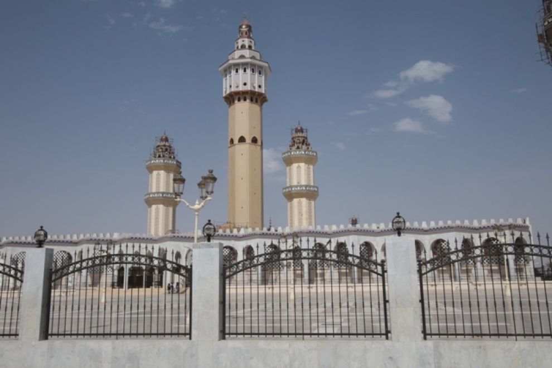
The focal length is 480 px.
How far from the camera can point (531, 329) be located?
12.3 metres

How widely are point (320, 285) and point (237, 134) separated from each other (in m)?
24.4

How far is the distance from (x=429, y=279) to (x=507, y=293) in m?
11.2

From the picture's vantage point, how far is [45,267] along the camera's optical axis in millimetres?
9391

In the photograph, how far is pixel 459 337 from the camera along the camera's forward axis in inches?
444

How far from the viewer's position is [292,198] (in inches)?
2039

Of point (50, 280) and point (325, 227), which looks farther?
point (325, 227)

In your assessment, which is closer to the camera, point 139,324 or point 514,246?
point 514,246

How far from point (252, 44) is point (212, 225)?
52.0 metres

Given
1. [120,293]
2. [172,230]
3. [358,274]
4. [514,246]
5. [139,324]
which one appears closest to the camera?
[514,246]

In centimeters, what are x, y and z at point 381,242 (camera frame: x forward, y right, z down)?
(4309, 956, 532)

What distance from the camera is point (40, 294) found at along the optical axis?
9.31 meters

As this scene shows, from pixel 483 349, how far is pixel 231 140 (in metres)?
48.2

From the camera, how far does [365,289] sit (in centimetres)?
3456

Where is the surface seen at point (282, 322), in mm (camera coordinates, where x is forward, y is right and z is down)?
(14602, 197, 4248)

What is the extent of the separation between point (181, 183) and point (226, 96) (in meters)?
40.0

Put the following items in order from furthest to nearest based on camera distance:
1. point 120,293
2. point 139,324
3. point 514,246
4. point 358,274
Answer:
point 358,274, point 120,293, point 139,324, point 514,246

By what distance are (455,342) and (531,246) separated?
2.22 m

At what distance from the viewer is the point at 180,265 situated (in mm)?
9250

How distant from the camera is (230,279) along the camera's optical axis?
9016 mm

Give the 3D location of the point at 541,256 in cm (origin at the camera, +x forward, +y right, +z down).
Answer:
(827, 462, 125)

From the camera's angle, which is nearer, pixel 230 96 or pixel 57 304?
pixel 57 304

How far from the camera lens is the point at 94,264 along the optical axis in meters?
9.50
